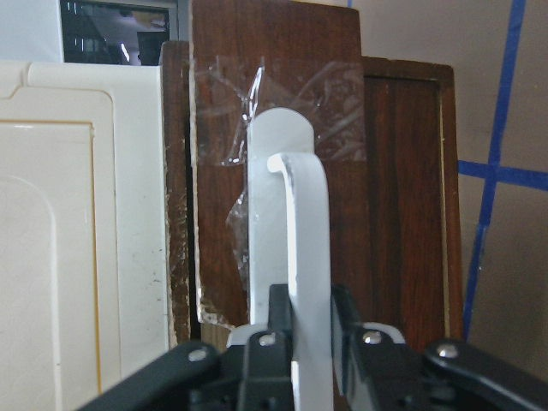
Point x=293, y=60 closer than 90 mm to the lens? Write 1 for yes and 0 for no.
0
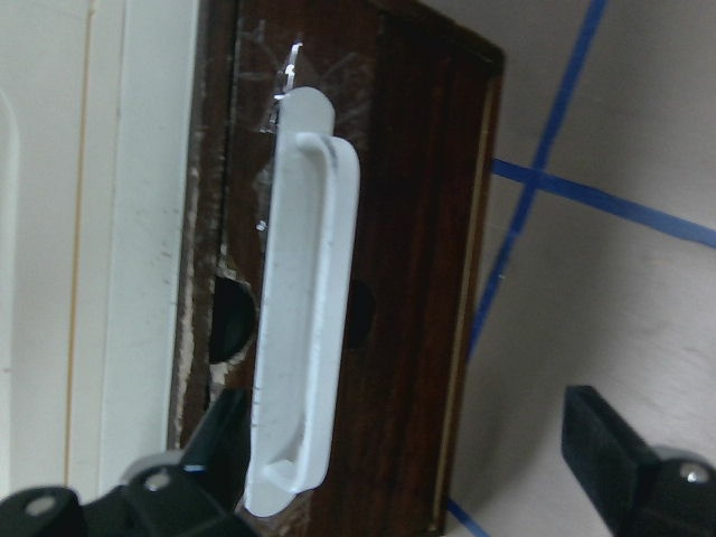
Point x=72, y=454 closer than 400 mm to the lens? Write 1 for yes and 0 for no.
1
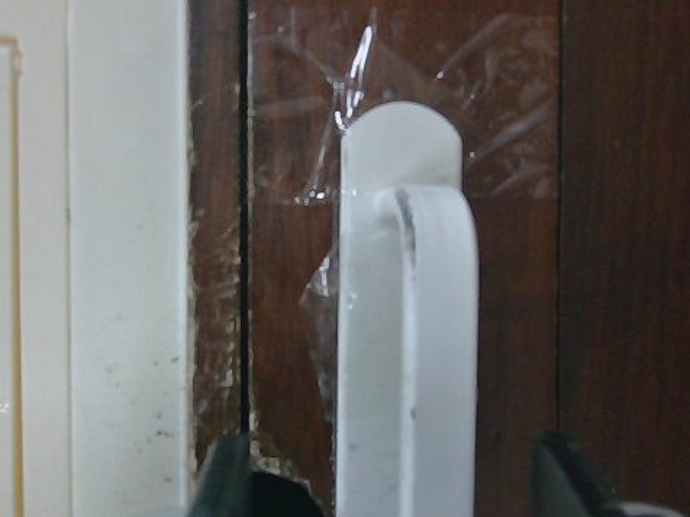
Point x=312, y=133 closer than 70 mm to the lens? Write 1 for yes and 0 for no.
0
